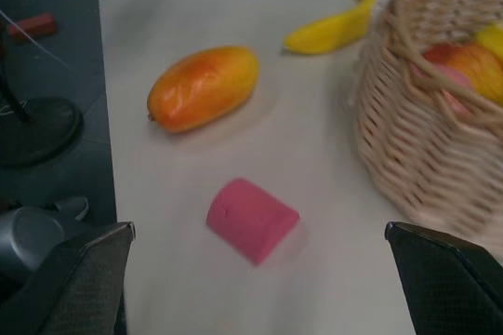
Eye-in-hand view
Q1. An arm moving in from the image's left side grabs the first object it reaches horizontally. Which is it, the mango or the yellow banana?
A1. The mango.

Q2. If image x increased to the left instead, would the x of the mango minus the x of the yellow banana be positive or negative?
A2. Positive.

